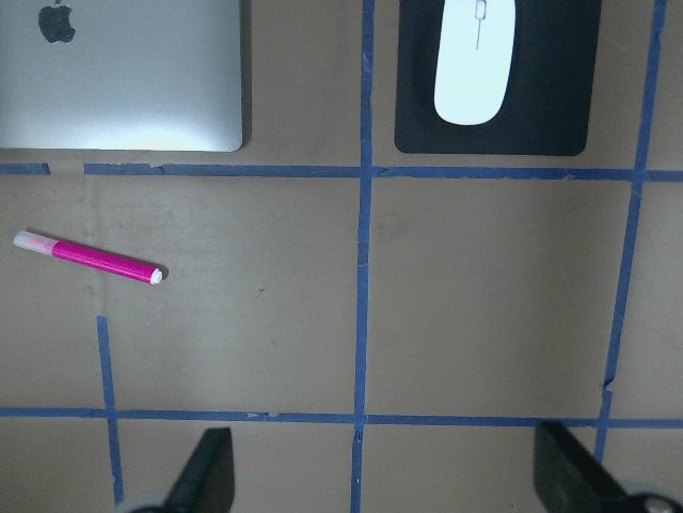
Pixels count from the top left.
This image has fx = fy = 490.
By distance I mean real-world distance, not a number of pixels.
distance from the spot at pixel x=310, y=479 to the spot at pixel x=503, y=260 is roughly 29.3 centimetres
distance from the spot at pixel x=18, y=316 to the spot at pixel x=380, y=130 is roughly 38.3 centimetres
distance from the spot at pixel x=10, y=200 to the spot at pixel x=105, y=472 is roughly 28.5 centimetres
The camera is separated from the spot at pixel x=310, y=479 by 50.3 centimetres.
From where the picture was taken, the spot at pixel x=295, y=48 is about 41.3 centimetres away.
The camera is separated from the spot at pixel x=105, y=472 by 50.4 centimetres.
